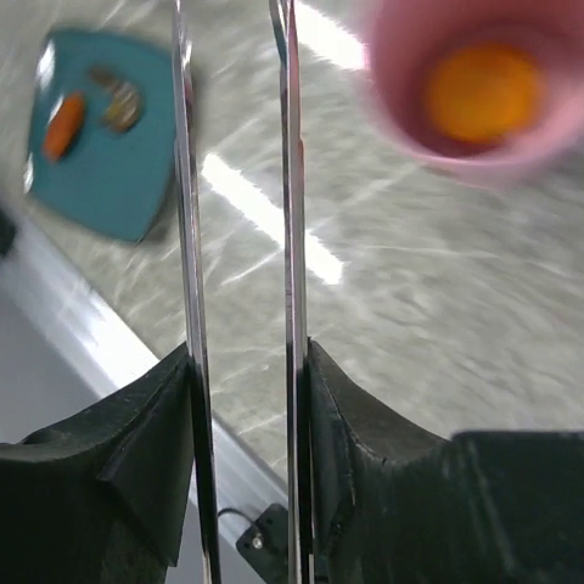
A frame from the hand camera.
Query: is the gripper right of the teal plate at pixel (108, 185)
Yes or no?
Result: yes
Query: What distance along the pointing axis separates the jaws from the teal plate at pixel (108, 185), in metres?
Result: I'd say 0.291 metres.
